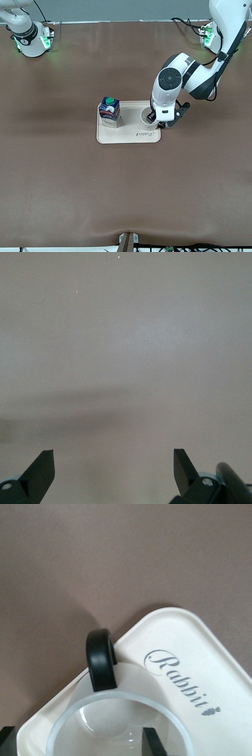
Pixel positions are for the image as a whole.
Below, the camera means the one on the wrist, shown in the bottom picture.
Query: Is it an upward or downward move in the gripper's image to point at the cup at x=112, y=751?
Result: down
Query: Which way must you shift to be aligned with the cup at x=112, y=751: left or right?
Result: right
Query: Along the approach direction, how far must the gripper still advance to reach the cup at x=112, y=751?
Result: ~7.6 centimetres
